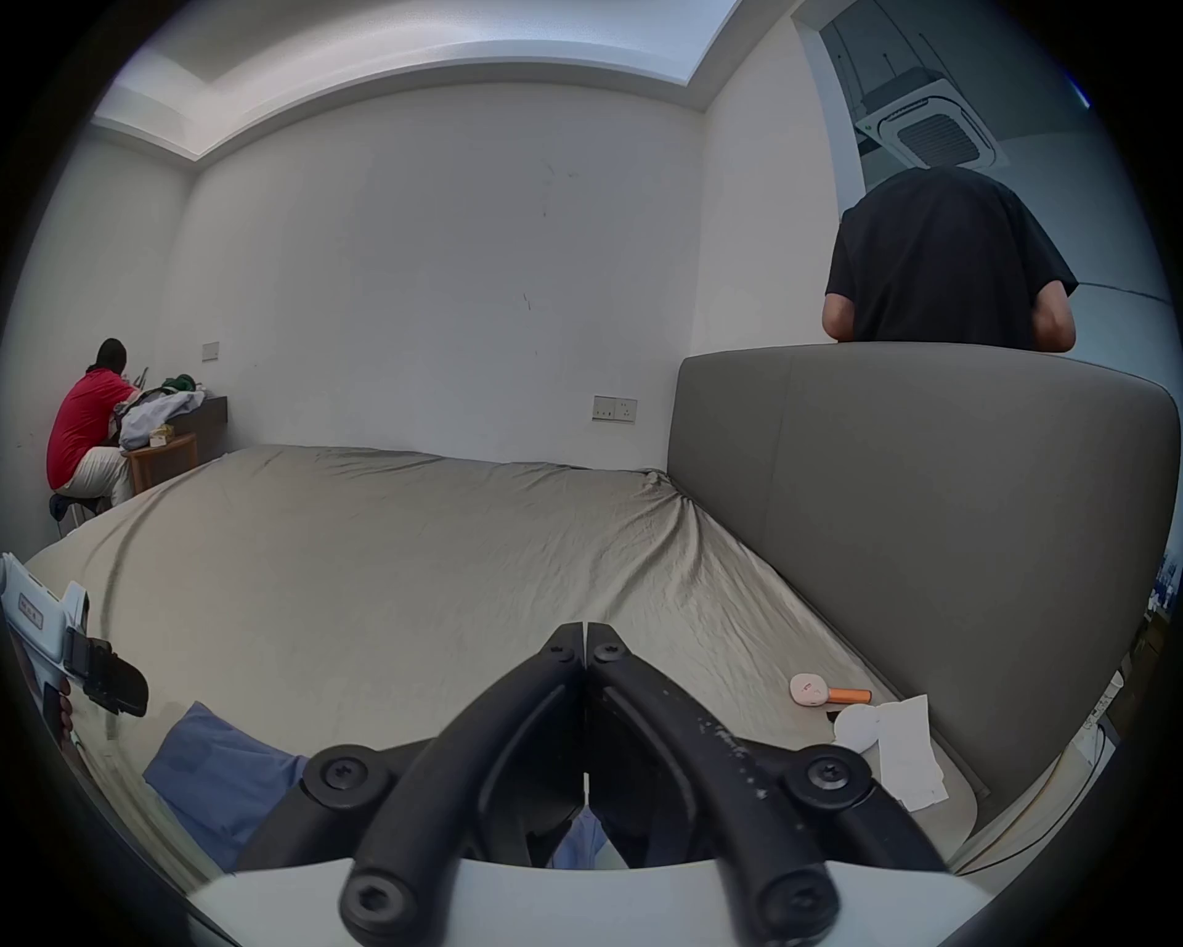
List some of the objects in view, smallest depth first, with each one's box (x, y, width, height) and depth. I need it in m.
1. white round object: [789, 673, 40, 33]; 0.355 m
2. orange handheld brush: [789, 673, 82, 33]; 0.355 m
3. white wall socket: [592, 396, 45, 28]; 1.404 m

